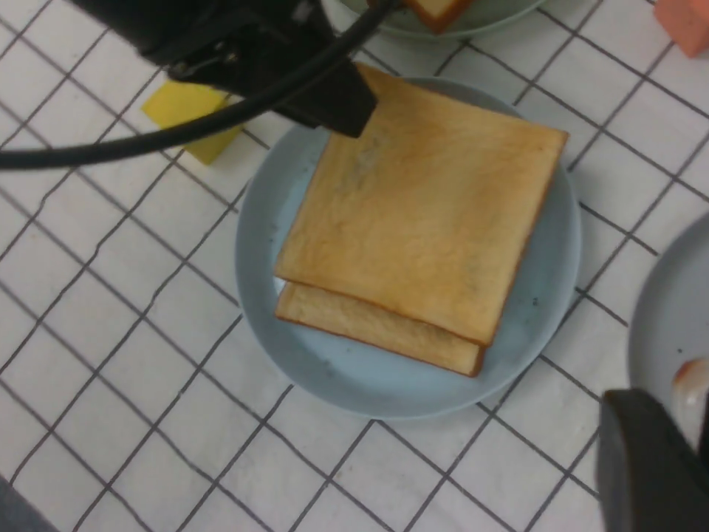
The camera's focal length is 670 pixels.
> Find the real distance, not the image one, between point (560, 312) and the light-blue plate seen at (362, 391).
Approximately 11.3 cm.
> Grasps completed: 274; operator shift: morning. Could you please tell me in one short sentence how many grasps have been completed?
So far, 274 grasps have been completed.
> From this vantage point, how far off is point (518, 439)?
Approximately 34.3 cm.
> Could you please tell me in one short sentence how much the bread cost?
I'm sorry, but I can't tell the bread's price from a photo.
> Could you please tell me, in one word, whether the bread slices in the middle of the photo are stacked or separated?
Stacked
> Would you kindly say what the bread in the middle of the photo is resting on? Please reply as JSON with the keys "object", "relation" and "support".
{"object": "bread", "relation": "on", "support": "light-blue plate"}
